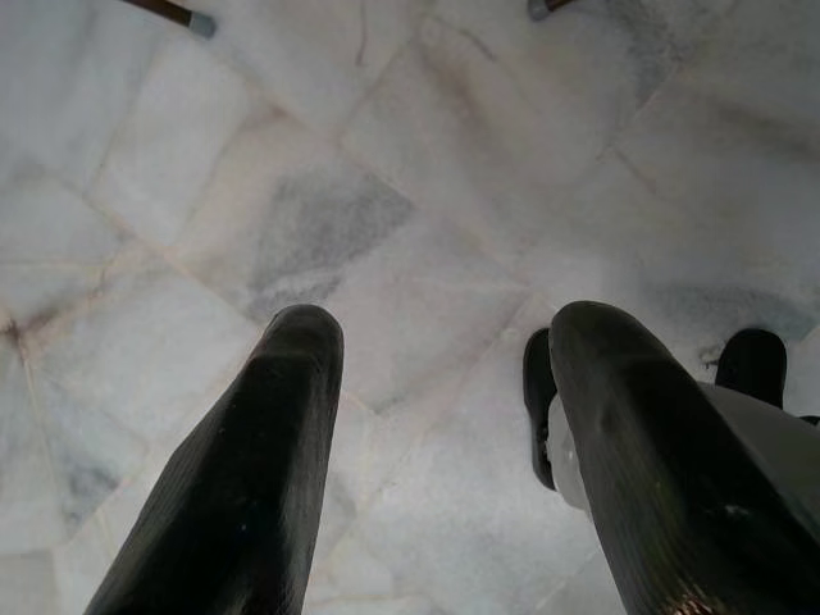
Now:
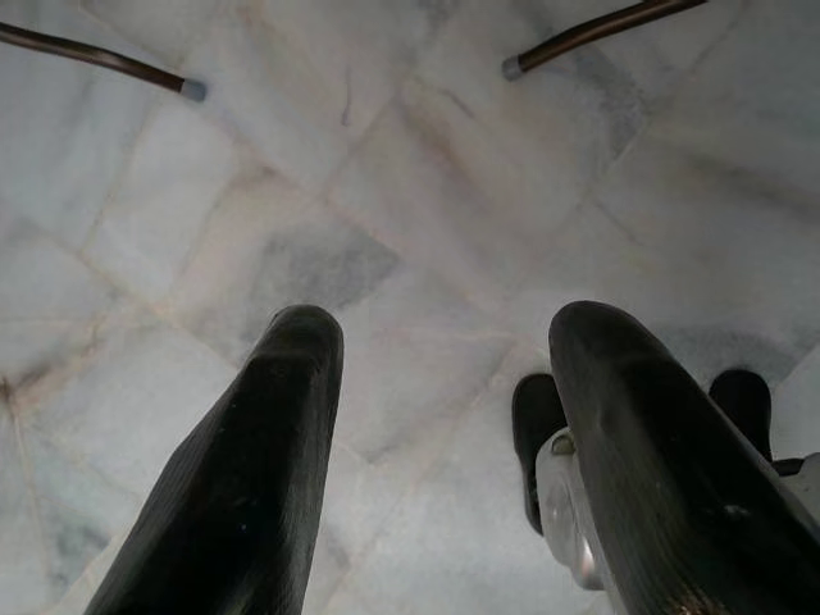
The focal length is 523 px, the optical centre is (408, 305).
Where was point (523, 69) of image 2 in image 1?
[550, 8]
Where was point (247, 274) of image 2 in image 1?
[257, 220]
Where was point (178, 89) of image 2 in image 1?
[186, 23]
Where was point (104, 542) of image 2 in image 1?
[115, 484]
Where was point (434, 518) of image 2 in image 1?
[441, 468]
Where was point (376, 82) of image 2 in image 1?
[392, 21]
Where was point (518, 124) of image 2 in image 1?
[540, 69]
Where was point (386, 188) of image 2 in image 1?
[401, 134]
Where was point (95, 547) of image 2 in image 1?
[106, 488]
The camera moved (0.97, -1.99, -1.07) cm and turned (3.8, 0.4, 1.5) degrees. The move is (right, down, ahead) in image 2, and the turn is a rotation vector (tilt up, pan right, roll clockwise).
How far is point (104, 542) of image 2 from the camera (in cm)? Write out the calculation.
In image 1: (115, 484)
Lens distortion: small
Corrected for the turn = (115, 484) rotated by (-3.8, -0.4, -1.5) degrees = (108, 533)
Disparity in y = 533 - 542 = -9 px, too small to triangulate
Estimated depth ≈ 71.5 cm
